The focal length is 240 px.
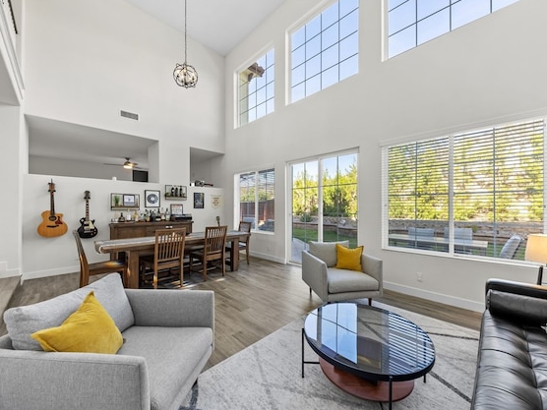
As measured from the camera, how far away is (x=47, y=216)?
15.0 feet

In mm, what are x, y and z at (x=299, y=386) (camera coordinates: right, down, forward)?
(193, 1306, 1715)

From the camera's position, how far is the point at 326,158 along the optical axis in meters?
4.77

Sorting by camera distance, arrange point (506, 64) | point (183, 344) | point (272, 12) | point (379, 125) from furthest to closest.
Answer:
point (272, 12) > point (379, 125) > point (506, 64) > point (183, 344)

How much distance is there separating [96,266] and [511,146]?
559cm

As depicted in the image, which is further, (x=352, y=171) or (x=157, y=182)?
(x=157, y=182)

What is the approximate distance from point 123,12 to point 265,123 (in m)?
4.00

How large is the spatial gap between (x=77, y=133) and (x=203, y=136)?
2785 mm

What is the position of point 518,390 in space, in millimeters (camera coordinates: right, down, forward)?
(1168, 881, 1098)

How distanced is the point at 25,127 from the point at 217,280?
181 inches

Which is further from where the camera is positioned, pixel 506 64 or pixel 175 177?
pixel 175 177

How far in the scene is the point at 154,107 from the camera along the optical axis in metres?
5.97

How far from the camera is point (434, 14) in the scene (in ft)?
11.1

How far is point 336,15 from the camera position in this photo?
15.2 ft

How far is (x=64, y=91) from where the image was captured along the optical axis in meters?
4.85

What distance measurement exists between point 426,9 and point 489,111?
6.10ft

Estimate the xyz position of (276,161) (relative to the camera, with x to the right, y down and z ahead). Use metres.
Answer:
(0.10, -1.02, 5.65)

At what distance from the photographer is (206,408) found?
1.55m

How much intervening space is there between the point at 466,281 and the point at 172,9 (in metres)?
7.91

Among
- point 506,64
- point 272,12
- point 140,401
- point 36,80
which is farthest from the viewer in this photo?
point 272,12

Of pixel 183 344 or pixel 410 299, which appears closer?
pixel 183 344

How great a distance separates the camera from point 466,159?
3063mm

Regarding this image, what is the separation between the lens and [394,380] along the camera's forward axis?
1292 mm
